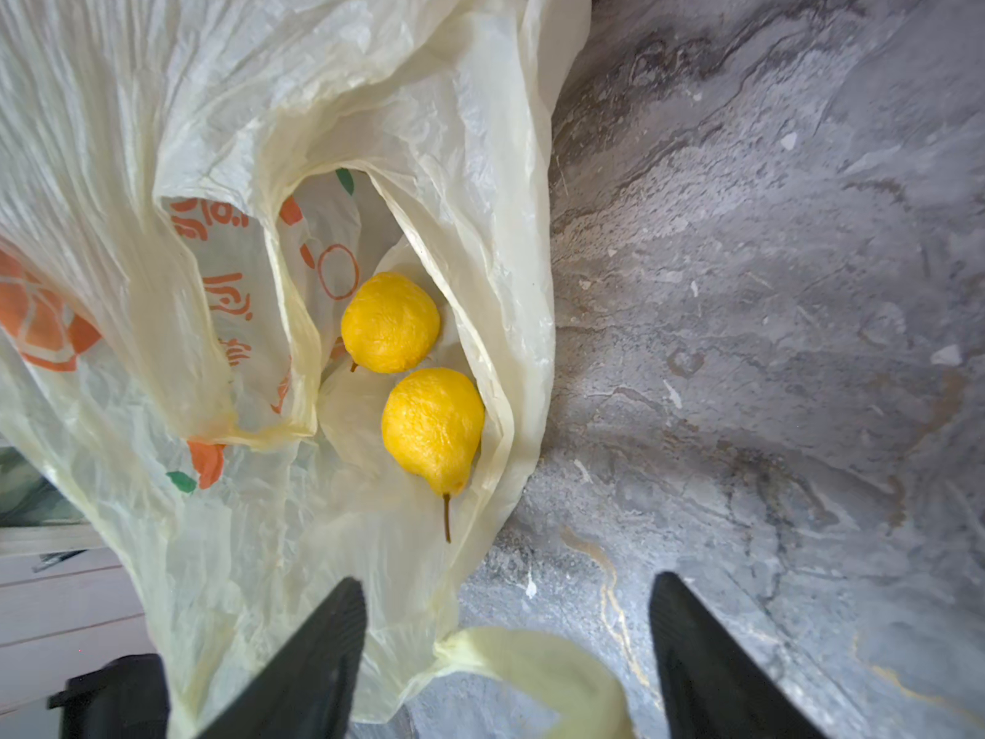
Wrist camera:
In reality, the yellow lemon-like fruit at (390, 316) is 5.0 cm wide.
